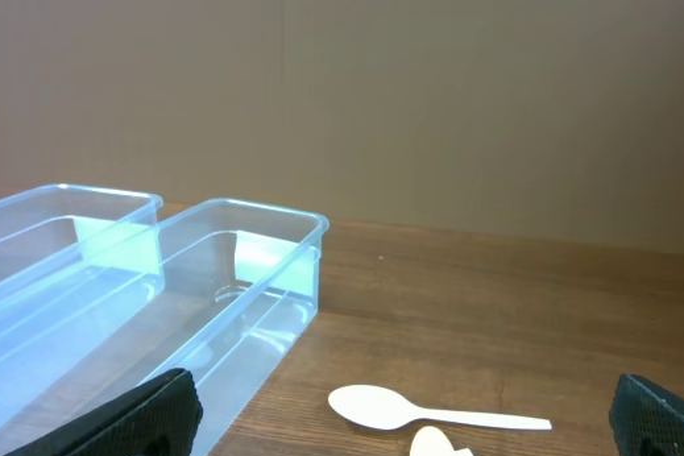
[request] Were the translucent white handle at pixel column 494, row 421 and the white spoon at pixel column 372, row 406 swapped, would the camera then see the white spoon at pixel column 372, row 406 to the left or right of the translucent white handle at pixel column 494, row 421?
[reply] right
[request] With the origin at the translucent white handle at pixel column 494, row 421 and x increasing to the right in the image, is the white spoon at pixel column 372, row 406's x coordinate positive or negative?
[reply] negative
